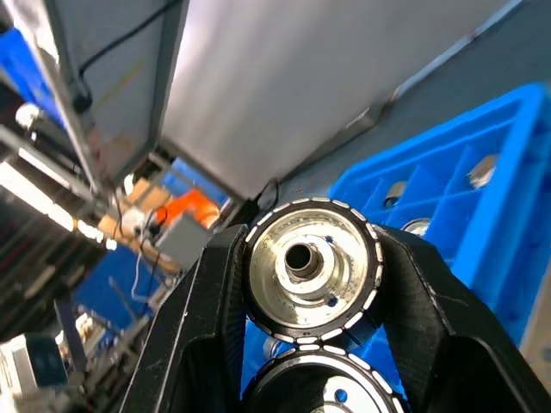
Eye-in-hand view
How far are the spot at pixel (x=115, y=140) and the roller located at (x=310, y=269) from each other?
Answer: 0.893m
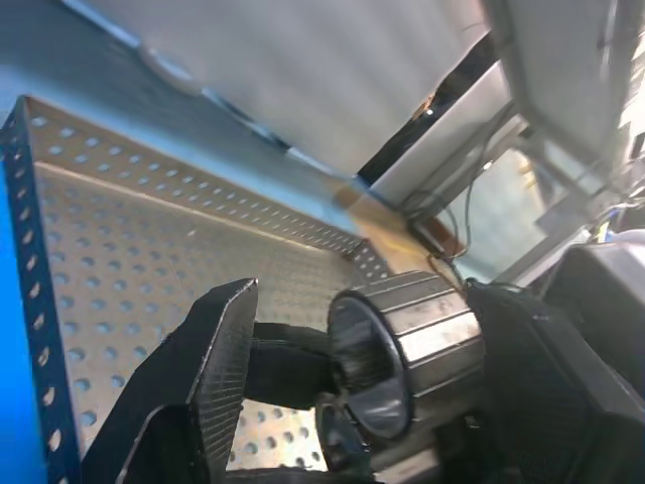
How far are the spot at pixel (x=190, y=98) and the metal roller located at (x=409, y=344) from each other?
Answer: 0.535m
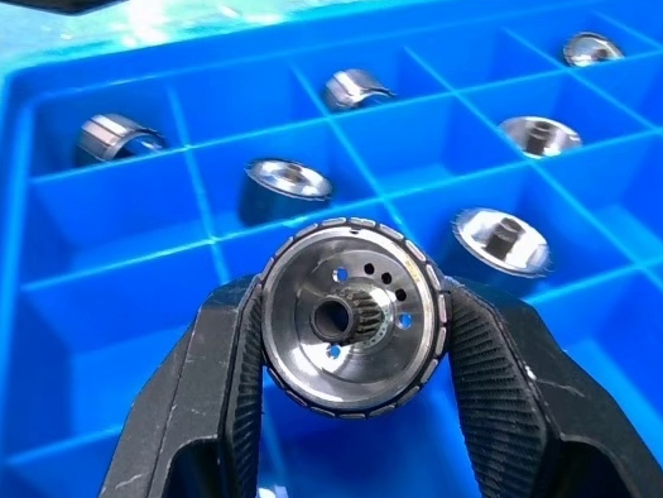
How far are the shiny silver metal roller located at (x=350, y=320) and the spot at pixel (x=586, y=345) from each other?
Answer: 0.103m
